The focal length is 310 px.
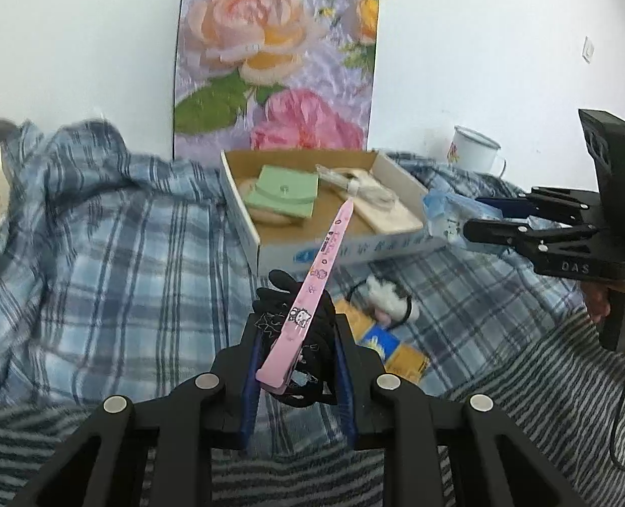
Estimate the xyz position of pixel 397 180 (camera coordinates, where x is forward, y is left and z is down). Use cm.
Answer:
(42.4, -12.2, -10.4)

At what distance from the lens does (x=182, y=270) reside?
10.10 inches

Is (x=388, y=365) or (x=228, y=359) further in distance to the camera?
(x=388, y=365)

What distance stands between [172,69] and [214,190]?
0.687 feet

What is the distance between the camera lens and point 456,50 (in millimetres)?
494

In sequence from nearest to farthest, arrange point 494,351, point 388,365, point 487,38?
point 388,365, point 494,351, point 487,38

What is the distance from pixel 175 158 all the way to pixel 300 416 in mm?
363

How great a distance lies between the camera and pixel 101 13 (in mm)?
255

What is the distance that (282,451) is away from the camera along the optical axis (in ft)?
0.510

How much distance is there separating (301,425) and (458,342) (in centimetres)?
15.7

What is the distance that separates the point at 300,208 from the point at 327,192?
9.4 centimetres

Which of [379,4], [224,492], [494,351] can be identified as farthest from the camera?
[379,4]

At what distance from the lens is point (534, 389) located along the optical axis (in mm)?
198

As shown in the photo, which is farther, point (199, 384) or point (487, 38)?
point (487, 38)

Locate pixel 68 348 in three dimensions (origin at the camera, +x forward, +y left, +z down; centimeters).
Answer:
(17.2, 18.2, 7.4)

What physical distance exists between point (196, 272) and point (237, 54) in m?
0.303

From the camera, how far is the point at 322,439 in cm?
16.8

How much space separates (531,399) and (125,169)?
472 mm

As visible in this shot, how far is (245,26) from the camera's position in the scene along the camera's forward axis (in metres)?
0.333

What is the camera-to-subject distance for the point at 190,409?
0.066m

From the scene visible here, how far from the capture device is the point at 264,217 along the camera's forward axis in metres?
0.317

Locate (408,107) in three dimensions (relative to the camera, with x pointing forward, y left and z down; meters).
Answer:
(0.555, -0.197, -0.291)

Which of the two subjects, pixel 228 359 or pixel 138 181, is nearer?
pixel 228 359
